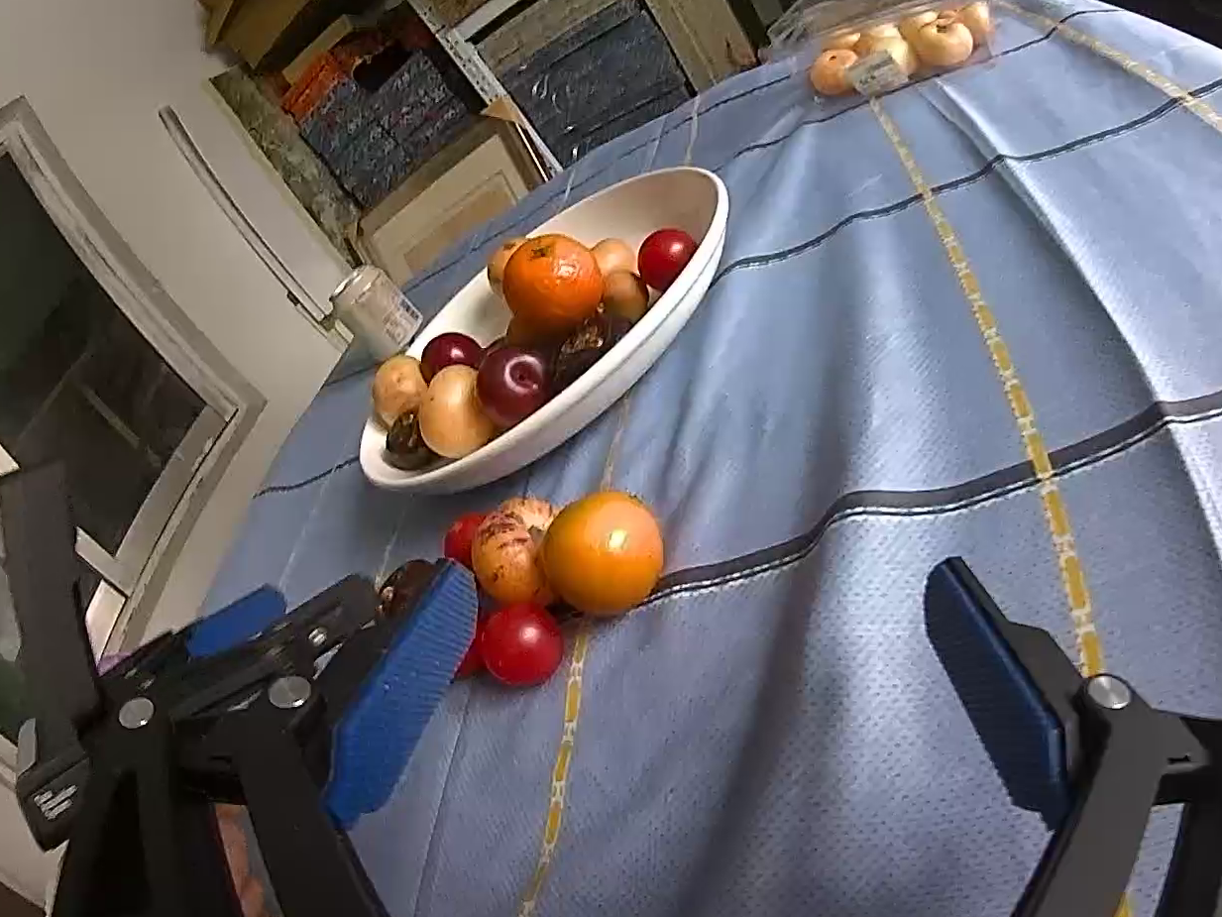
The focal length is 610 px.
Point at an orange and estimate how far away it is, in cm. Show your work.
Position in the image: (600, 544)
Edges: (549, 581), (658, 527)
Span in the image = sqrt((658 - 549)**2 + (581 - 527)**2) = 122 px
Physical span ~ 3.8 cm
Distance = focal length * physical span / span in the image = 610 * 3.8 / 122 = 19.0 cm
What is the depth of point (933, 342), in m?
0.198
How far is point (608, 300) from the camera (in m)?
0.283
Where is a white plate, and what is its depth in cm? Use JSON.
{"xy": [688, 199], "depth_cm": 34.2}
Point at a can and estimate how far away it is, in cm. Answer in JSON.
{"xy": [369, 302], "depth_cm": 51.0}
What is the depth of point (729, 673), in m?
0.156
